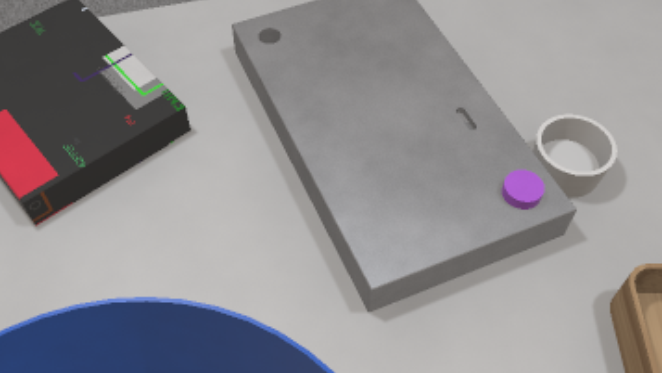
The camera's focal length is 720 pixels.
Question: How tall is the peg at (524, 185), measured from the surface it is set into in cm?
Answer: ~0.7 centimetres

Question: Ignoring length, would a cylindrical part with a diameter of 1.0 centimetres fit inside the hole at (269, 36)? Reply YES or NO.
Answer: YES

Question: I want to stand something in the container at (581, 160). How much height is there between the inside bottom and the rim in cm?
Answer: ~1.8 centimetres

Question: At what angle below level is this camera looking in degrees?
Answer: ~55°

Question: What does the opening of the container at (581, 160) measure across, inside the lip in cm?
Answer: ~3.8 centimetres

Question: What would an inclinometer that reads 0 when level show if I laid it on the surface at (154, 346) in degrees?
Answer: ~88°

